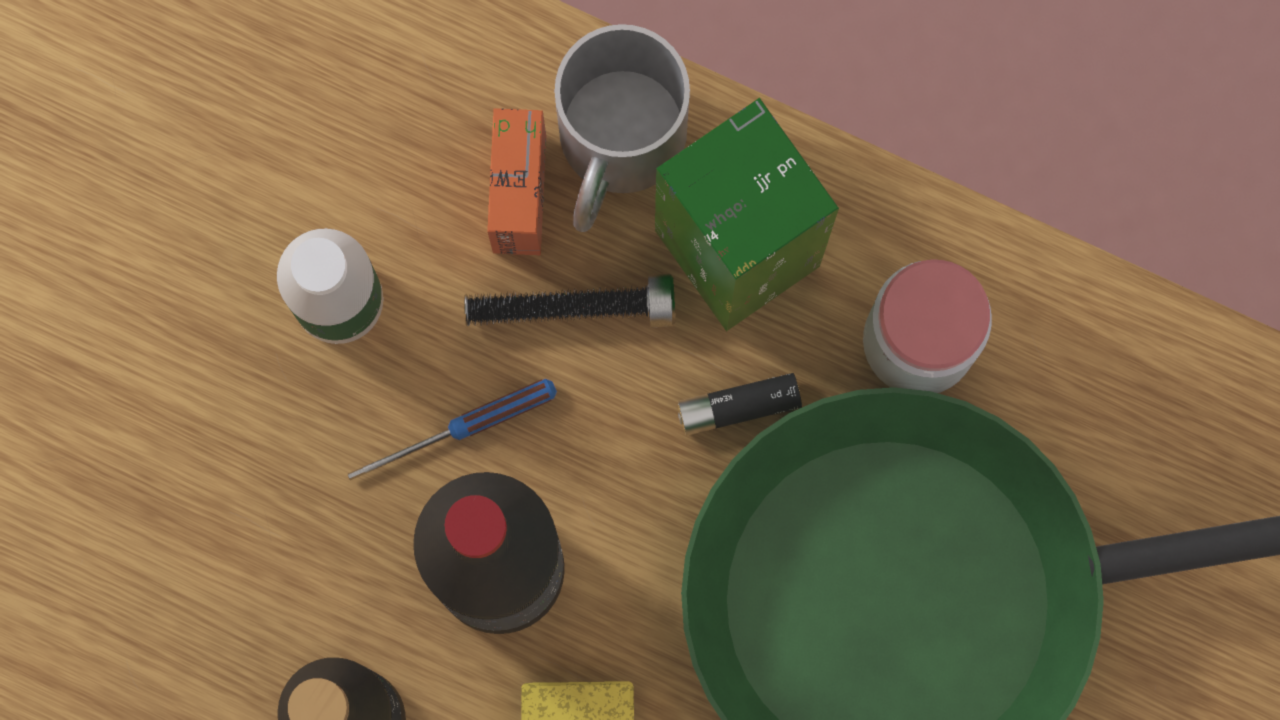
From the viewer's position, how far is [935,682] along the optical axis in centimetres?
199.3

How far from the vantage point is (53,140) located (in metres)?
2.04

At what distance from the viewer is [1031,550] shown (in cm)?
200.3

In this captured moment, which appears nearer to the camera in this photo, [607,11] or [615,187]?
[615,187]

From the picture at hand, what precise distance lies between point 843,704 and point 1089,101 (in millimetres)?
924

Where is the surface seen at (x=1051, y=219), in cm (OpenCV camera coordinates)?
(33.1, -11.3, 277.1)

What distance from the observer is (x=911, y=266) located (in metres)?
1.92

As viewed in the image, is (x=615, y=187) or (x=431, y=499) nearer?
(x=431, y=499)

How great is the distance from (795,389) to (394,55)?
0.31 metres

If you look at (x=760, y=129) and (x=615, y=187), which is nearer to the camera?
(x=760, y=129)

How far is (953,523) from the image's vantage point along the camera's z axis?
6.578 feet

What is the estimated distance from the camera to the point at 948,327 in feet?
6.27

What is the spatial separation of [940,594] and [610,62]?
364 millimetres

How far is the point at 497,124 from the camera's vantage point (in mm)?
1962

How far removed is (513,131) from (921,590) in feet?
1.17

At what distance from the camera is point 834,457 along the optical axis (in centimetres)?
201.0

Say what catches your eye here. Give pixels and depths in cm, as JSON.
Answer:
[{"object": "jar", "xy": [927, 326], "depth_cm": 191.2}, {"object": "screwdriver", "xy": [477, 420], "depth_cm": 200.4}]

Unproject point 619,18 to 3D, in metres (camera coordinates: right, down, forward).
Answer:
(-0.017, -0.277, 2.793)
